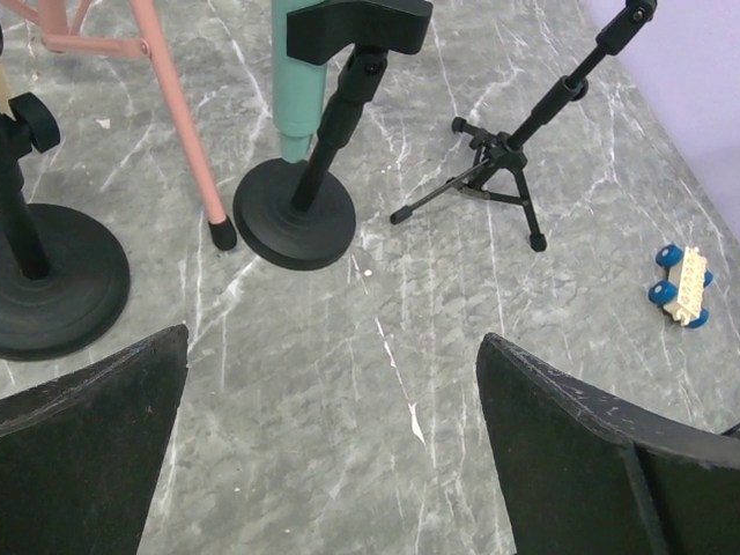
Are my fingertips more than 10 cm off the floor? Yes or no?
yes
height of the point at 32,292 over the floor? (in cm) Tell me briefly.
It's 1.8 cm up.
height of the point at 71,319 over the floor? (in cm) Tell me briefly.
It's 1.5 cm up.
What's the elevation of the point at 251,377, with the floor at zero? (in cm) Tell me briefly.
It's 0.0 cm up.
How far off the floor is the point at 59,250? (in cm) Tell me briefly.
It's 1.8 cm up.
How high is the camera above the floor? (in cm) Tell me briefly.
The camera is at 36.9 cm.
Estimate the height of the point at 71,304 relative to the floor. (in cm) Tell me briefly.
Its height is 1.6 cm.
